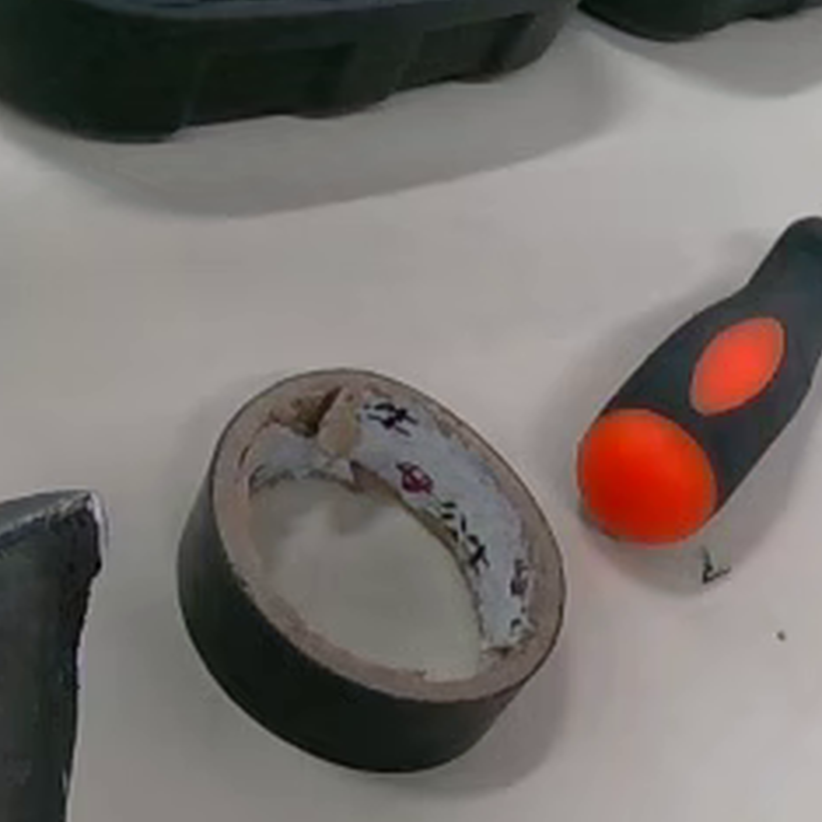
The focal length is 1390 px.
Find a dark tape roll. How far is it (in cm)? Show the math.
Position in the image: (376, 568)
Edges: (219, 452), (508, 700)
Span in pixels = √((508 - 219)² + (700 - 452)²) = 381 px
True span ≈ 5.1 cm
Depth = focal length · true span / span in pixels = 1390 · 5.1 / 381 = 18.6 cm
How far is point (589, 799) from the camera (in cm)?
18.8
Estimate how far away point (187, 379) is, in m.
0.208
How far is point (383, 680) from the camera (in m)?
0.173
